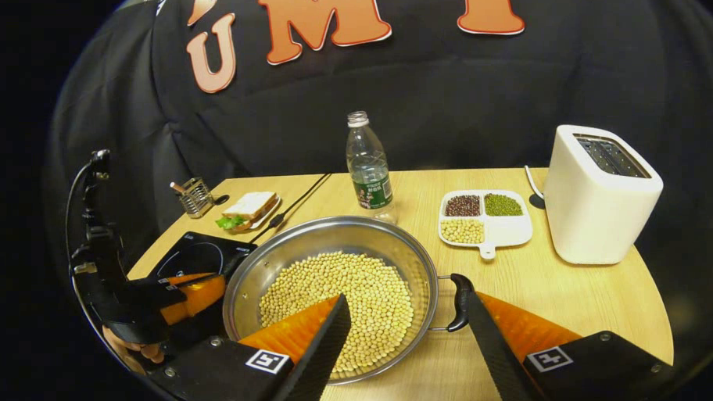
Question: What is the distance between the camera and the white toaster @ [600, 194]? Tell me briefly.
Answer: The camera is 17.1 cm from the white toaster @ [600, 194].

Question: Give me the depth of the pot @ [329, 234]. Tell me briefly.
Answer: Close to 36.7 cm.

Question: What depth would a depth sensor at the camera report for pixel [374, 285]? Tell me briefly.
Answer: 30.5 cm or so.

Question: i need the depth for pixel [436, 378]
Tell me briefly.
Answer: I'd estimate 18.6 cm.

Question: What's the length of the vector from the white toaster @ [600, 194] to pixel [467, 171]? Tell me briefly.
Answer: My estimate is 38.0 cm.

